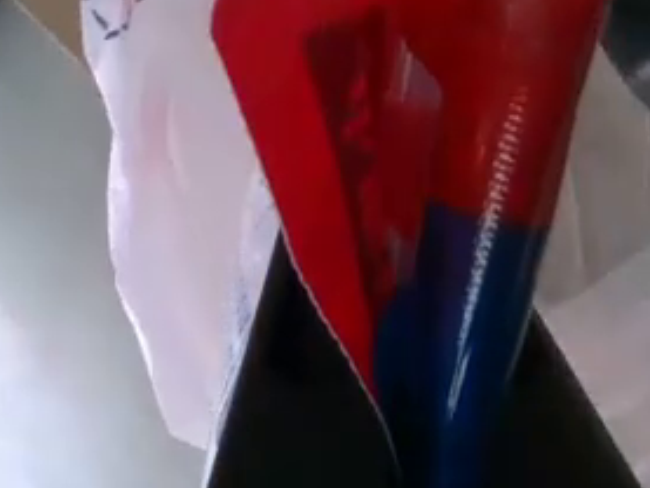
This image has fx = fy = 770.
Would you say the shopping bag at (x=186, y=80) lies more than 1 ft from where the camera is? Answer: no
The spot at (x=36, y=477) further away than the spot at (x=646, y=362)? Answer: yes
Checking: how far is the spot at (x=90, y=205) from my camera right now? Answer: 5 ft
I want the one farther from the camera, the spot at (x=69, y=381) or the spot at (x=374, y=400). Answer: the spot at (x=69, y=381)
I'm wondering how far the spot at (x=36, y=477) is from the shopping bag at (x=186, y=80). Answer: 5 ft
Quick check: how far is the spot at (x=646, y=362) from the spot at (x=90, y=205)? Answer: 5 ft
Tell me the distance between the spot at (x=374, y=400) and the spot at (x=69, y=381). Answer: 5 ft
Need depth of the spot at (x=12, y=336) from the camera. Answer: 5 ft
